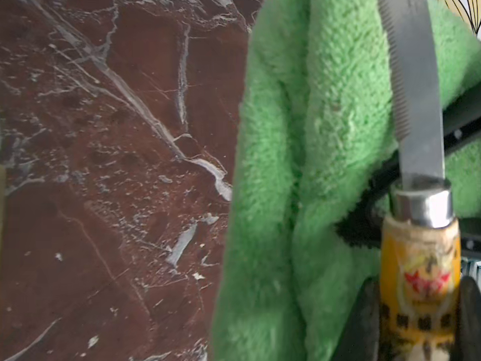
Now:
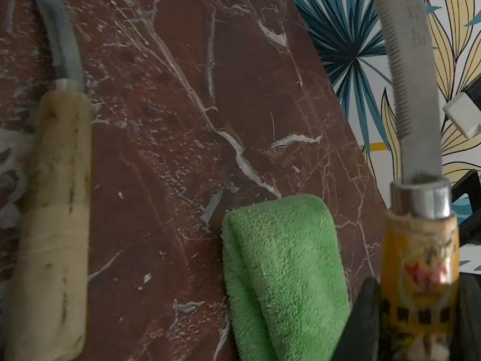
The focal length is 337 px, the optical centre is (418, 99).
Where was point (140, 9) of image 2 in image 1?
[89, 45]
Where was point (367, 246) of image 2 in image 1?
hidden
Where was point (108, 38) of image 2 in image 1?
[45, 87]
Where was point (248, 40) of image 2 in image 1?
[234, 51]
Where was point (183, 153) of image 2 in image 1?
[144, 194]
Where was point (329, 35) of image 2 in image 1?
hidden
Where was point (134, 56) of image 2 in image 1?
[80, 99]
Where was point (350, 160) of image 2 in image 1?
hidden
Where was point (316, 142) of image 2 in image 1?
hidden
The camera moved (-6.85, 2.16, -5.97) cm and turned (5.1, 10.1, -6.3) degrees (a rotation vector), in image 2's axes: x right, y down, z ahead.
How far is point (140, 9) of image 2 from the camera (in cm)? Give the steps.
Match in image 1: (89, 45)
Lens distortion: small
Corrected for the turn = (89, 45) rotated by (-5.1, -10.1, 6.3) degrees = (-36, 20)
Disparity in x = -36 − 140 = -176 px
Pixels from centre = -36 − 418 = -454 px
Depth = (focal length × move right − pixels from centre × move ahead) / disparity = (337 × (-6.85) − (-454) × (-5.97)) / (-176) = (-2308.45 − 2710.38) / (-176) = -5018.83 / (-176) = 28.5 cm
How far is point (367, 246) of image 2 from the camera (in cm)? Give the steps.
Match in image 1: hidden, so can't triangulate
Depth by eye ≈ 50.8 cm
